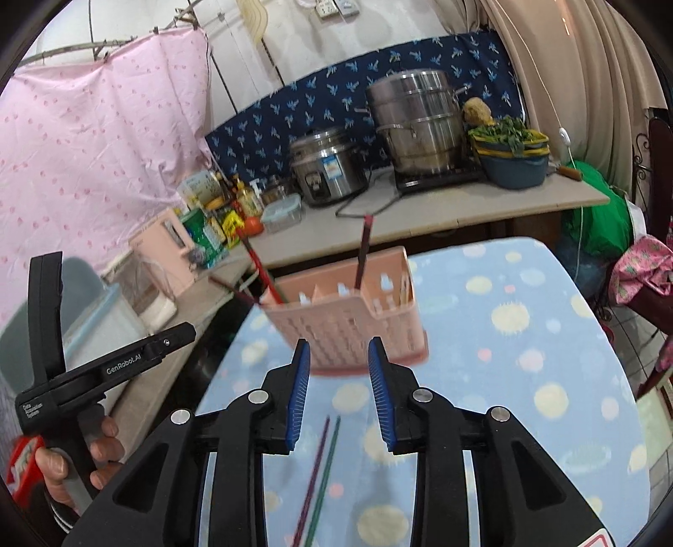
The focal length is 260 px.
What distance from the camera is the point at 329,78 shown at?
2.678 feet

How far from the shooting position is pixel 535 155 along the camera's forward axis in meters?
0.458

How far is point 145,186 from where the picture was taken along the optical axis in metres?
0.744

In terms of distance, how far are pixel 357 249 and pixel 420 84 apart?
1.611 ft

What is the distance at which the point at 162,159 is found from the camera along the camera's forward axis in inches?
32.53

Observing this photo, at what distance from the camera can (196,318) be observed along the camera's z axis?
0.536 metres

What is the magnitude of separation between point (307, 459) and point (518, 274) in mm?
434

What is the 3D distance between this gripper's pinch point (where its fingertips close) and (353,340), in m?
0.188

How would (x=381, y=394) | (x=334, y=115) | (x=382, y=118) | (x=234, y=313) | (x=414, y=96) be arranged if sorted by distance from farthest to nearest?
(x=334, y=115) → (x=234, y=313) → (x=382, y=118) → (x=414, y=96) → (x=381, y=394)

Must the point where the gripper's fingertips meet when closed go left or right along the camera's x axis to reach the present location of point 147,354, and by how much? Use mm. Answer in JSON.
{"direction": "left", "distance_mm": 125}

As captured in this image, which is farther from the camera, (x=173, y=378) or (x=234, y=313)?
(x=234, y=313)

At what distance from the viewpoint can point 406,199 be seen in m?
0.724

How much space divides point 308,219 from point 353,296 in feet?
2.151

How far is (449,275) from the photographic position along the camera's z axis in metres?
0.445

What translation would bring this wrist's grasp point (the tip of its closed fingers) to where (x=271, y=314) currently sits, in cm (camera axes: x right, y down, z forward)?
(-8.4, 0.4, 18.7)

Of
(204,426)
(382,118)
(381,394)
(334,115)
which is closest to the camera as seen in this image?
(204,426)

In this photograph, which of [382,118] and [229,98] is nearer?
[382,118]

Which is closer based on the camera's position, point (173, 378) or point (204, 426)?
point (204, 426)

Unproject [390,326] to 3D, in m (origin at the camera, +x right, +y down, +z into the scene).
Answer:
(0.061, 0.050, 0.295)

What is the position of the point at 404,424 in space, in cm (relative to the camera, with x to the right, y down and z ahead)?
(2.0, 4.3, 6.8)

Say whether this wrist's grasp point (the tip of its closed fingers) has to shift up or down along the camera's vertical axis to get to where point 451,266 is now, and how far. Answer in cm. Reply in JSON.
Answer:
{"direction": "up", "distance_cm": 6.7}

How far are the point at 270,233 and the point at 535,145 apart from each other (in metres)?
0.887

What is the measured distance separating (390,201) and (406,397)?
738 millimetres

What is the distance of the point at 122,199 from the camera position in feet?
2.071

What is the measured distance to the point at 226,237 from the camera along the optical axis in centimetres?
101.0

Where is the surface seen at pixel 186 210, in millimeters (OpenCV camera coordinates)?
(-675, -320, 987)

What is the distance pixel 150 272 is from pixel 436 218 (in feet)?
2.584
